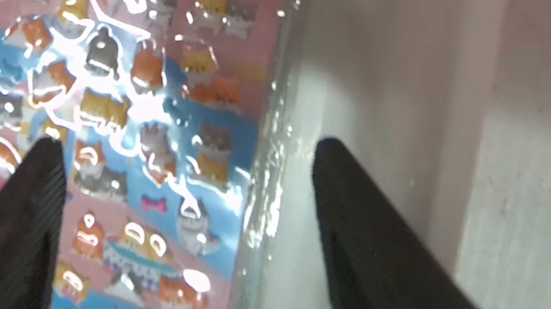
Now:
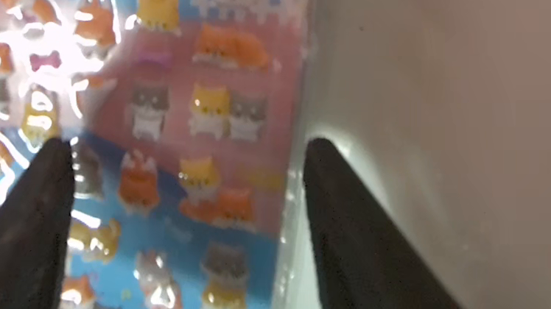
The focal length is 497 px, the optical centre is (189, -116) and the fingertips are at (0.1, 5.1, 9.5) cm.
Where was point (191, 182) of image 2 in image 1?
[190, 68]
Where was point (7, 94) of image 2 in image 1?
out of view
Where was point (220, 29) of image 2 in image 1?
out of view
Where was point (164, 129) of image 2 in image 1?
[172, 23]
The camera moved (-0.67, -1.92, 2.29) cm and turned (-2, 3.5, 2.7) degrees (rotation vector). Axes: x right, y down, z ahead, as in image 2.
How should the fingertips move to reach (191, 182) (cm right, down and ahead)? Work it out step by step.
Match in image 1: (190, 68)
Lens distortion: small
Without the rotation = (190, 68) rotated by (2, -3.5, -2.7) degrees = (168, 49)
Parallax in y = 49 - 182 = -133 px
Pixels from centre = 49 - (-116) = 165 px
Depth = (focal length * move down - pixels from centre * move ahead) / parallax = (497 * (-1.92) - 165 * 2.29) / (-133) = (-954.24 - 377.85) / (-133) = -1332.09 / (-133) = 10.0 cm
Right of the camera: about 0.0 cm
Down from the camera: about 5.6 cm
From the fingertips = (right, down, depth) - fingertips = (0.0, 5.6, 10.0) - (0.1, 5.1, 9.5) = (-0.1, 0.5, 0.5) cm
Is that point where the fingertips would close? yes
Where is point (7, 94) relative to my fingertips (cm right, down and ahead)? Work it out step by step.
Match in image 1: out of view, so can't triangulate
Depth: about 11.0 cm
Right of the camera: about -4.0 cm
Down from the camera: about 4.4 cm
From the fingertips = (right, down, depth) - fingertips = (-4.0, 4.4, 11.0) - (0.1, 5.1, 9.5) = (-4.1, -0.7, 1.5) cm
Is that point where the fingertips would close? no
